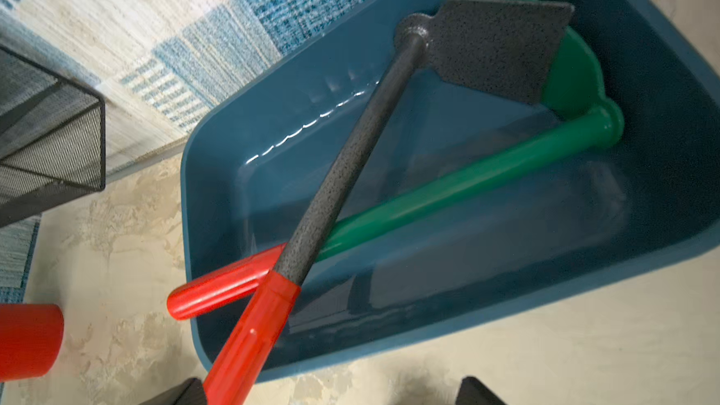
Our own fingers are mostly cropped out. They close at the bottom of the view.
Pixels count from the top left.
For the jaws to reach the storage box at (282, 137), they need to travel 2.3 inches to the left, 1.7 inches up and 10.6 inches forward.
Before approaching the green hoe at (452, 184), the arm must first move 3.3 inches to the right and 1.3 inches up.
To line the gripper up with the small hoe at (350, 159), it should move 0.5 inches to the right and 1.8 inches up.
As far as I can tell, the green hoe at (452, 184) is 7.7 inches from the camera.
Along where the gripper points, the separation between its tips and the small hoe at (350, 159) is 5.6 inches.
